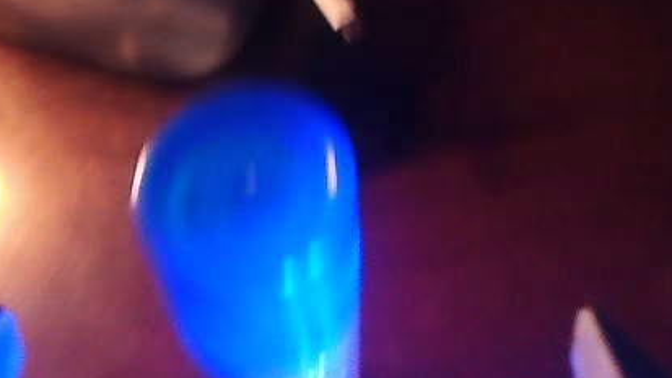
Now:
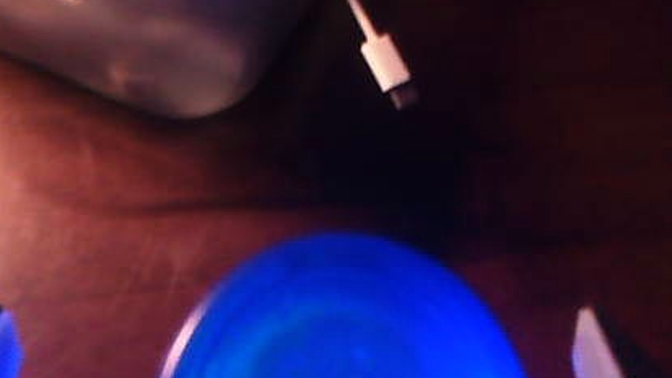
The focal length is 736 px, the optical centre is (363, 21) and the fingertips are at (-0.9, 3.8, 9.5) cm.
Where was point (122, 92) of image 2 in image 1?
[133, 64]
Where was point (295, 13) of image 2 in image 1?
out of view
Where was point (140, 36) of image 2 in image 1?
[139, 14]
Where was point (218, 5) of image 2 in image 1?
out of view
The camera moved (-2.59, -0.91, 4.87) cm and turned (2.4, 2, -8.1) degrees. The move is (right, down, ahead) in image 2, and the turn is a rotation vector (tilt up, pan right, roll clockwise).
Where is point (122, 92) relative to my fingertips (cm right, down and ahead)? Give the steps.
Same point in image 1: (133, 64)
Lens distortion: small
With the camera's turn undone = (133, 64) rotated by (-2.4, -2, 8.1) degrees = (98, 60)
Parallax in y = 60 - 92 = -32 px
Pixels from centre = 60 - 21 = 39 px
Depth = (focal length · move down - pixels from centre · move ahead) / parallax = (736 · (-0.91) - 39 · 4.87) / (-32) = (-669.76 - 189.93) / (-32) = -859.69 / (-32) = 26.9 cm
Right of the camera = (x - centre x) · depth / focal length = (122 - 363) · 26.9 / 736 = -8.8 cm
Down from the camera = (y - centre y) · depth / focal length = (92 - 21) · 26.9 / 736 = 2.6 cm
From the fingertips = (right, down, depth) - fingertips = (-8.8, 2.6, 26.9) - (-0.9, 3.8, 9.5) = (-7.9, -1.2, 17.4) cm
Would closing now pinch that exact spot? no
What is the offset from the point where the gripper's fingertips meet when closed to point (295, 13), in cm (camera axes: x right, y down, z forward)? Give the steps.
Same point in image 1: out of view, so can't triangulate
Estimated depth ≈ 29.0 cm
Right of the camera = (x - centre x) · depth / focal length = (295 - 363) · 29.0 / 736 = -2.7 cm
Down from the camera = (y - centre y) · depth / focal length = (13 - 21) · 29.0 / 736 = -0.3 cm
From the fingertips = (right, down, depth) - fingertips = (-2.7, -0.3, 29.0) - (-0.9, 3.8, 9.5) = (-1.8, -4.1, 19.5) cm
Would closing now pinch that exact spot? no
